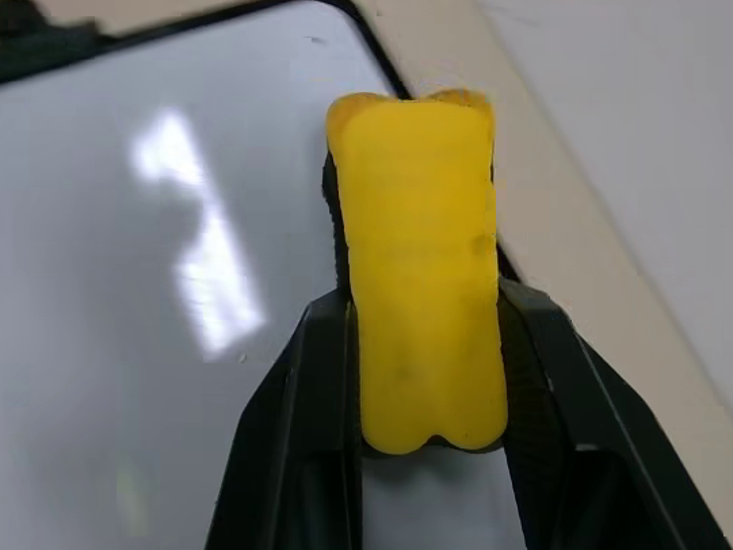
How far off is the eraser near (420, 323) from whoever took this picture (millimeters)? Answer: 88 millimeters
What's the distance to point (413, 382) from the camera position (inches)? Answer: 3.4 inches
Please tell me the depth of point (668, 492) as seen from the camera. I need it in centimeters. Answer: 6.1 centimeters
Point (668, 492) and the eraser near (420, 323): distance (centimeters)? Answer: 4.1 centimeters
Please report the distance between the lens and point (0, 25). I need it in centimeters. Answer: 11.4 centimeters
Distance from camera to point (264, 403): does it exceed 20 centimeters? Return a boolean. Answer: False
